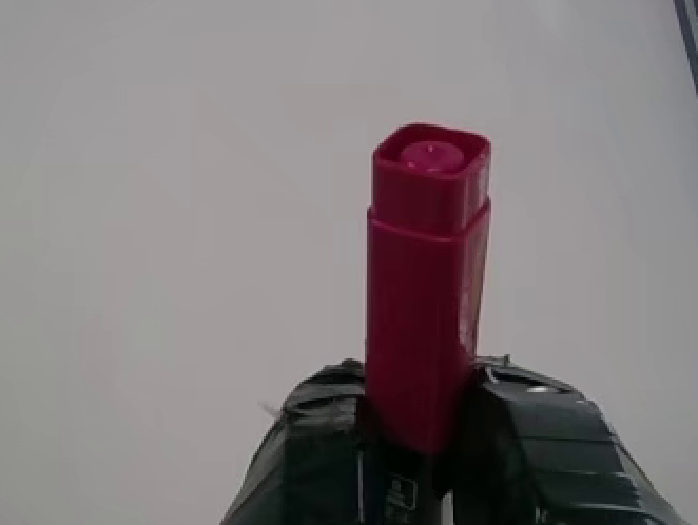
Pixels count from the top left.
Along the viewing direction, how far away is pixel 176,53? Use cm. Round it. 79 centimeters
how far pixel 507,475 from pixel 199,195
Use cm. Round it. 74 centimeters
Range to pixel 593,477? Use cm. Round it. 7 centimeters
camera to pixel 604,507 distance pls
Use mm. 65 millimeters
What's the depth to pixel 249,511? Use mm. 68 millimeters
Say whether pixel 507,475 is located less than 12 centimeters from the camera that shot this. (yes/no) yes
